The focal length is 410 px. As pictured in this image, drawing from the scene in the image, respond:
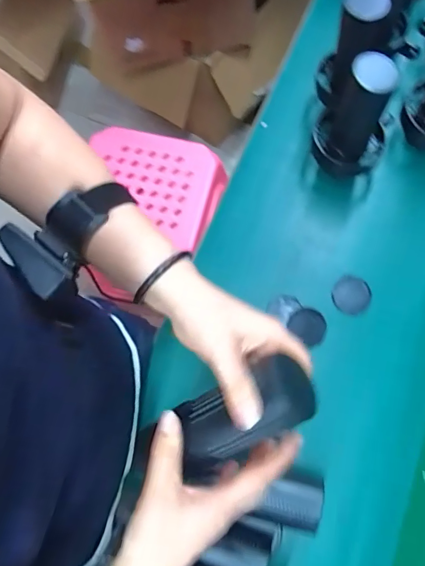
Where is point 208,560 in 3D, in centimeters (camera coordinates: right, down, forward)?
(0.0, 26.8, 41.0)

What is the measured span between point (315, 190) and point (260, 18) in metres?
0.757

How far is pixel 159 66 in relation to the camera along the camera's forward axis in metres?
1.124

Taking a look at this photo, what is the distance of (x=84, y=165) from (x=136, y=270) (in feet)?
0.297

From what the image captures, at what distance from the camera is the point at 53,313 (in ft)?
1.224

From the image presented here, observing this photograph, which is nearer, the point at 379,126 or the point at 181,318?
the point at 181,318

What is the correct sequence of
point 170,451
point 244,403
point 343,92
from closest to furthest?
point 244,403, point 170,451, point 343,92

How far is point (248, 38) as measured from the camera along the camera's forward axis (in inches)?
42.54

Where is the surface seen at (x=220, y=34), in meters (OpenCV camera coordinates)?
(0.025, -0.634, 1.036)

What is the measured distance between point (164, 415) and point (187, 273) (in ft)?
0.367

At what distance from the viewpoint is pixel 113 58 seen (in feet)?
3.706

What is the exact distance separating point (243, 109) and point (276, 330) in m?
1.047

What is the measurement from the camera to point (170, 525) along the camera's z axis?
1.007ft

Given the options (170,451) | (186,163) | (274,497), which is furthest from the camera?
(186,163)

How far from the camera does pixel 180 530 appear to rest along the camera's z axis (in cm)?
30.8

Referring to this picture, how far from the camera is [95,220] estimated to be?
0.326 meters

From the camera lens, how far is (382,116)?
20.79 inches

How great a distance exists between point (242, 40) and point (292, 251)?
79.9 centimetres

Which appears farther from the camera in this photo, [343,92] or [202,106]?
[202,106]

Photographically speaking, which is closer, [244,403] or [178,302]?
[244,403]

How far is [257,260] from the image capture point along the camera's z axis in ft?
1.871

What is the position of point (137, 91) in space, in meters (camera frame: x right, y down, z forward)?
(-0.204, -0.547, 1.196)

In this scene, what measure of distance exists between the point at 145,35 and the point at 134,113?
0.242 m
